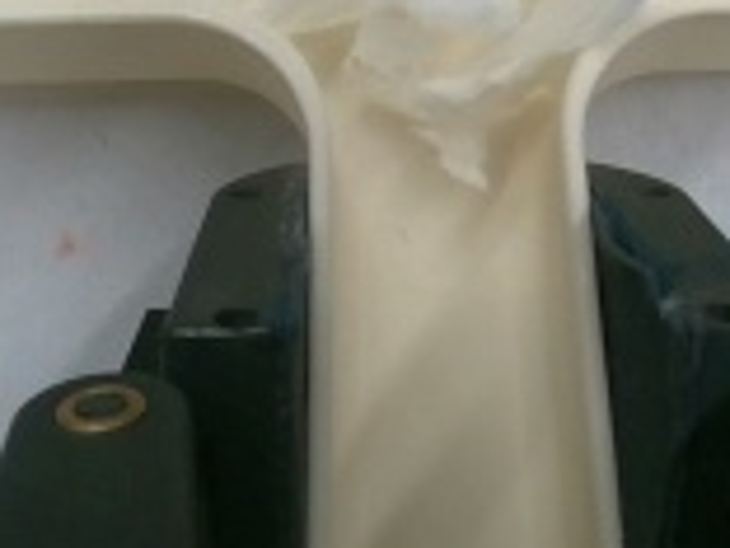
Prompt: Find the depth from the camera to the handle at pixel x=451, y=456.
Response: Around 9.8 cm.

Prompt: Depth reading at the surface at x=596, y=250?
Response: The surface at x=596, y=250 sits about 8.6 cm away.

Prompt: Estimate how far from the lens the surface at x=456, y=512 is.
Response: I'd estimate 9.6 cm.

